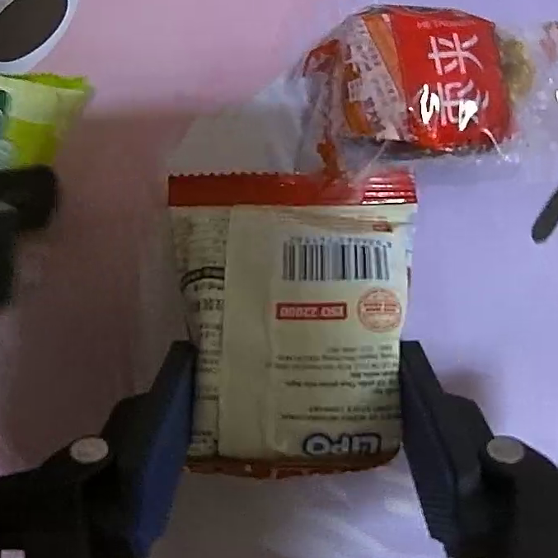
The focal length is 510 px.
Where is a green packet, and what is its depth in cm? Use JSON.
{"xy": [16, 121], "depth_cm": 13.8}
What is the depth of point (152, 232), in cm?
14.3
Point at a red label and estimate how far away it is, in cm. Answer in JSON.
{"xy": [286, 311], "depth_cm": 11.5}
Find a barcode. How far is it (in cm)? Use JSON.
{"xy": [309, 259], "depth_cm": 12.0}
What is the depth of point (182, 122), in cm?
15.4
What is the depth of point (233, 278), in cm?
11.9
